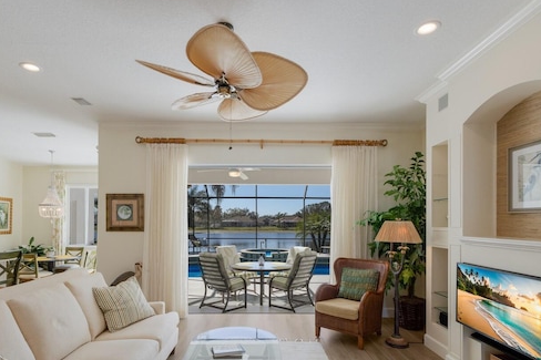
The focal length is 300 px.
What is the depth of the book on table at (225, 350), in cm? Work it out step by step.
Endpoints: (210, 351), (245, 350)
Actual size ≈ 28.6 cm
Size in pixels = √((245 - 210)² + (351 - 350)²) = 35 px
Distance = focal length × actual size / size in pixels = 300 × 28.6 / 35 = 245.1 cm
